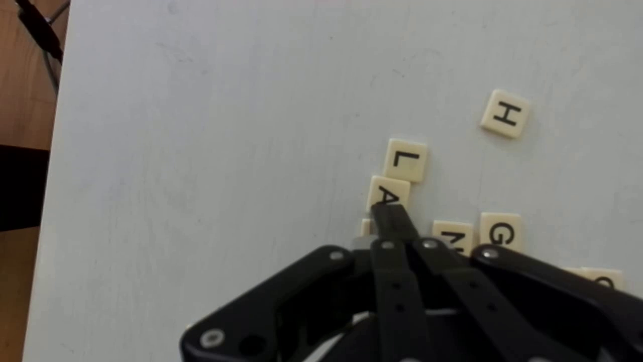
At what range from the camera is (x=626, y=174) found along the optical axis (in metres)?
0.179

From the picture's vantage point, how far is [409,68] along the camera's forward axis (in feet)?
0.588

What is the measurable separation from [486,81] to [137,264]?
19.3 centimetres

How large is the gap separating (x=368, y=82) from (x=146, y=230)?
131mm

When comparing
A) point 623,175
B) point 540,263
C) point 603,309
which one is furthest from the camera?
point 623,175

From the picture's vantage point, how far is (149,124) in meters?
0.181

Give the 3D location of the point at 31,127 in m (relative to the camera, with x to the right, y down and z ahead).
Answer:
(-0.596, -0.113, 0.752)

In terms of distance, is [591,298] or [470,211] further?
[470,211]

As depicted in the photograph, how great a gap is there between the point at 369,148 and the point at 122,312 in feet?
0.483

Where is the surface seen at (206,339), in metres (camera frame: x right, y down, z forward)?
(-0.027, 0.036, 0.085)

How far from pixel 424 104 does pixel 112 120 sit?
0.501 feet

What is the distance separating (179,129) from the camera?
0.181 metres

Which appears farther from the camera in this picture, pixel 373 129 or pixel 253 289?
pixel 373 129

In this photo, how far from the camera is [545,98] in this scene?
17.9 centimetres

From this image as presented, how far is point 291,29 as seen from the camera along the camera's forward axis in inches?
7.06

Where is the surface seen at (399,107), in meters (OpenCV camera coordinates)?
(0.037, -0.037, 0.180)

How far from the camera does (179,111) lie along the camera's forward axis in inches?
7.12

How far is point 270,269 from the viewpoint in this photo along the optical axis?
182 mm

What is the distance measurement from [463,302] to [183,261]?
0.138 metres

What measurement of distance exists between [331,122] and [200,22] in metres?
0.080

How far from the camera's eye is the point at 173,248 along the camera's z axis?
182 millimetres

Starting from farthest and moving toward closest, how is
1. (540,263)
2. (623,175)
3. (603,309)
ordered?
(623,175) → (540,263) → (603,309)

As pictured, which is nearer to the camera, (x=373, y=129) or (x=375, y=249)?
(x=375, y=249)
